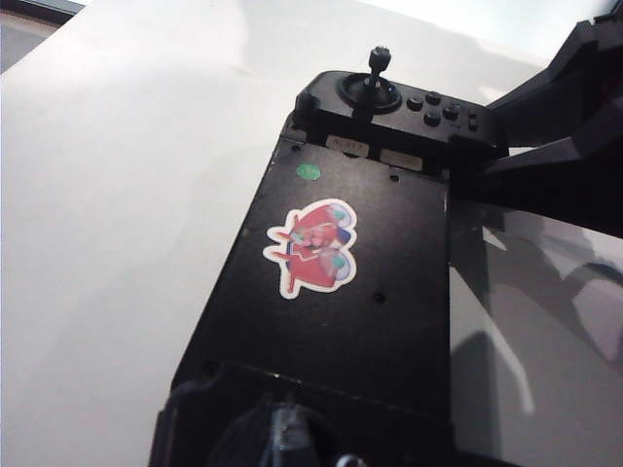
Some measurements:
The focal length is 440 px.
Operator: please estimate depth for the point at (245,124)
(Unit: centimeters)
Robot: That's 24.5 centimeters.
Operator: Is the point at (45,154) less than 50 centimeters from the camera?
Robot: yes
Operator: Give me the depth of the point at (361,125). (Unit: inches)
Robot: Depth: 7.9 inches.
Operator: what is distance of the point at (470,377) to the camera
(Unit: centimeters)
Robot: 17.2 centimeters, roughly.
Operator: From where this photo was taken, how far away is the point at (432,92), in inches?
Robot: I'd say 8.7 inches.
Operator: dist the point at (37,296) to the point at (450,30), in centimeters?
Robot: It's about 36.0 centimeters.
